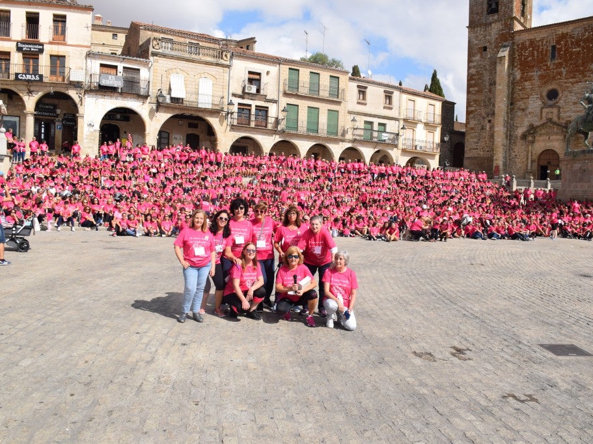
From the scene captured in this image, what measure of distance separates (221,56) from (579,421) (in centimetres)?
3833

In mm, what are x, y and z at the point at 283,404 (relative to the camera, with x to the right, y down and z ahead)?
(-118, 1649, 4748)

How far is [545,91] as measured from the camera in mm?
45216

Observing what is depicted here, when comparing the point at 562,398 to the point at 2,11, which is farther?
the point at 2,11

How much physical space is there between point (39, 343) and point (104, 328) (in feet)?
2.78

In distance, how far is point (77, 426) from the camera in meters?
4.17

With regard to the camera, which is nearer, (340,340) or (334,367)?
(334,367)

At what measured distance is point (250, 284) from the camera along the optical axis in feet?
25.2

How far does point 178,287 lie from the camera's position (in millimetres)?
9667

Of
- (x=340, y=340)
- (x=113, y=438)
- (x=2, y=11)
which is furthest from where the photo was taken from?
(x=2, y=11)

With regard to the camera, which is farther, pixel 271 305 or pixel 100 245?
pixel 100 245

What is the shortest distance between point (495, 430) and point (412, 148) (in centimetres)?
4749

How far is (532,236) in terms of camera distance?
24434mm

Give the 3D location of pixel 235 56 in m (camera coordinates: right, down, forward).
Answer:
(-4.70, -12.74, 40.34)

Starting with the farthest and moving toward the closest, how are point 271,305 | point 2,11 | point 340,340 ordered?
point 2,11 > point 271,305 > point 340,340

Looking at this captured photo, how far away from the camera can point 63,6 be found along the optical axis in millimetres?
35154

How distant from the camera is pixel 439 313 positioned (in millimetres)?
8395

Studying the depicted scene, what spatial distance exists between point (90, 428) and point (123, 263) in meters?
8.42

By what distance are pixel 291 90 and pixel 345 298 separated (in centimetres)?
3779

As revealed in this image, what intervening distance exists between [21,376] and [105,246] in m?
10.8

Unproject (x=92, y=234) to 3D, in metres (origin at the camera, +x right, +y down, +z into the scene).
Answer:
(-7.18, 0.43, 18.52)

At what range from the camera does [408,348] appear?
652 cm

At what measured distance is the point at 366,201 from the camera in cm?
2627
